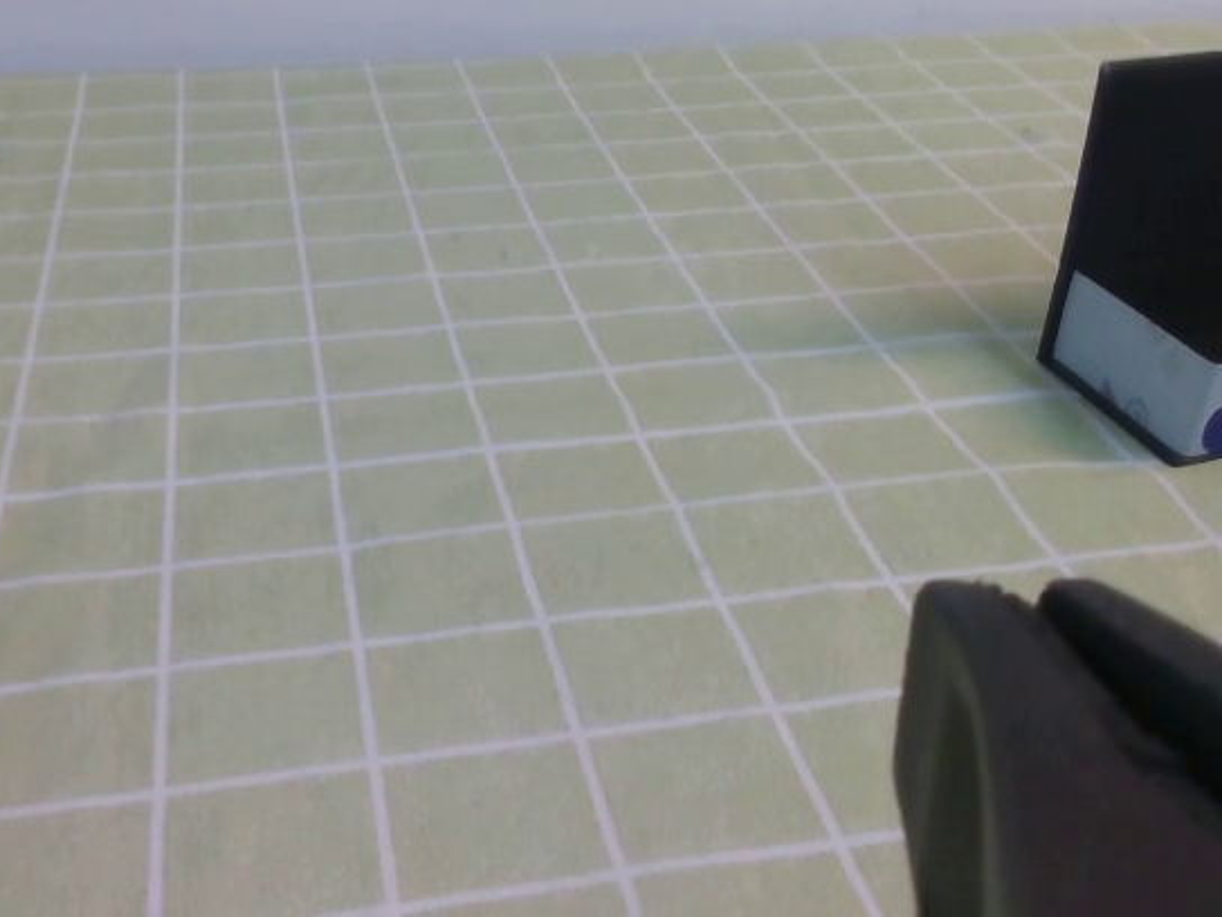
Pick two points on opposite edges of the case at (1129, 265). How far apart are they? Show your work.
Real size ≈ 11.6 cm
Endpoints: (1129, 61), (1129, 430)
Size in pixels = 430 - 61 = 369 px
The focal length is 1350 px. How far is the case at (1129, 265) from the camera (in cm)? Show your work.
Distance from the camera = focal length · real size / size in pixels = 1350 · 11.6 / 369 = 42.4 cm
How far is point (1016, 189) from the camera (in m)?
0.607
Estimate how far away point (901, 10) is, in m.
0.790
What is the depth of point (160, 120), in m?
0.658
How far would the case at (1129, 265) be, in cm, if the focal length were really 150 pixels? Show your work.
Distance from the camera = focal length · real size / size in pixels = 150 · 11.6 / 369 = 4.7 cm
